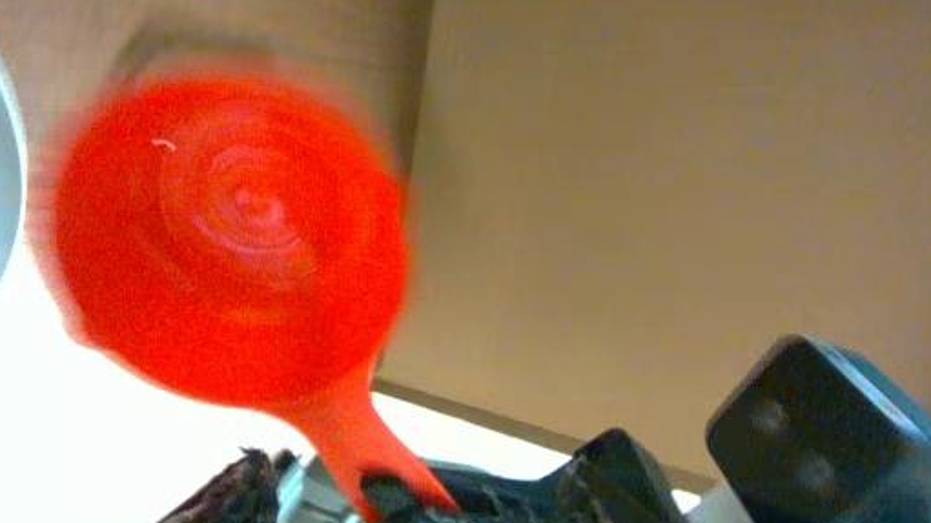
### The orange scoop — left of the gripper or not?
(a) Yes
(b) No
(a)

### Report the distance the orange scoop lies ahead of the fingertips along the gripper's heading.
19 millimetres

### How much up-down offset separates the orange scoop from the TCP's approach line in the tool frame?
(a) 38 millimetres up
(b) 38 millimetres down
(a)

